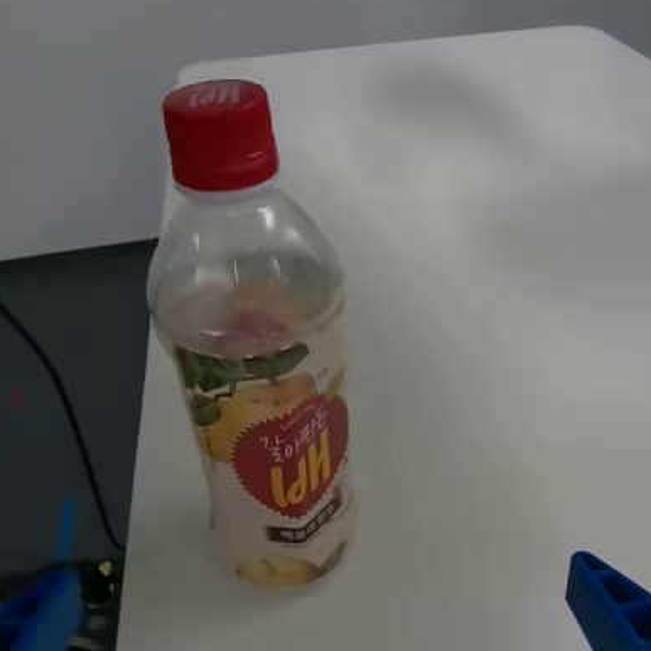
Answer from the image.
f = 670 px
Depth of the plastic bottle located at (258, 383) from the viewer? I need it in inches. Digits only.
8.5
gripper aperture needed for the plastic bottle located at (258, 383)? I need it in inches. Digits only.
2.4
